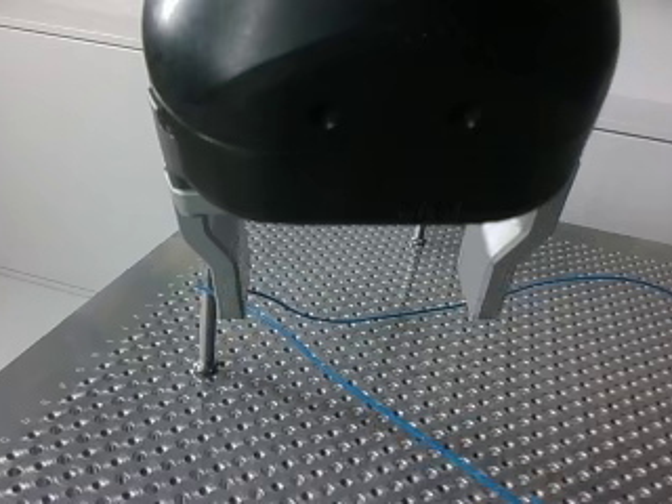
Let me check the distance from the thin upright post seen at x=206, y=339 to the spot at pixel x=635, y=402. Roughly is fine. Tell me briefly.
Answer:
Roughly 0.35 m in a straight line.
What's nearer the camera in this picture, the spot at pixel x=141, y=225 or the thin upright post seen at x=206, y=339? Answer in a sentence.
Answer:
It looks like the thin upright post seen at x=206, y=339 is nearer.
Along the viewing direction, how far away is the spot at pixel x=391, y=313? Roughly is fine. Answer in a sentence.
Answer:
The spot at pixel x=391, y=313 sits about 0.59 m away.
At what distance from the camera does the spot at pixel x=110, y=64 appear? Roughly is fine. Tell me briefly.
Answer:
Looks like 1.42 m.
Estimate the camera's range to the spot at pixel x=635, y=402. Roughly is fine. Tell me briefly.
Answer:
0.52 m, roughly.
